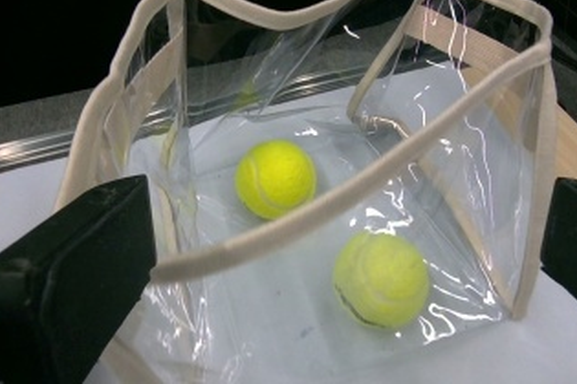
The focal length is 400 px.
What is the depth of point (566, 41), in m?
1.46
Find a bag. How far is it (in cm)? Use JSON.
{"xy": [409, 103], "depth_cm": 43.0}
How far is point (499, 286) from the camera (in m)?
0.31
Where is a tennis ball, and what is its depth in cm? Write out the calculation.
Pixel: (380, 273)
Opposite edges: (333, 272), (429, 288)
Size in the image = sqrt((429 - 333)^2 + (288 - 272)^2) = 97 px
Physical size ≈ 6.5 cm
Distance = focal length * physical size / size in the image = 400 * 6.5 / 97 = 26.8 cm
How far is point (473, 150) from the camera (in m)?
0.39
